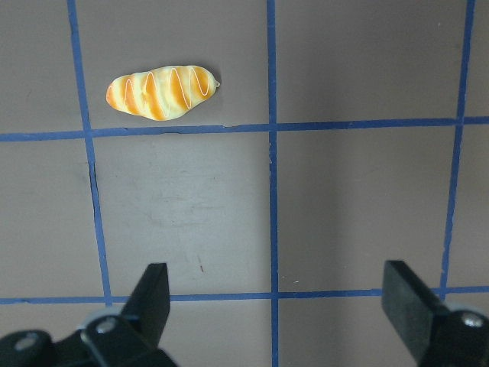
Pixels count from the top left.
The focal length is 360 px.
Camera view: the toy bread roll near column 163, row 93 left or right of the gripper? left
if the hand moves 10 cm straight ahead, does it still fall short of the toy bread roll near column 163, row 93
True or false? true
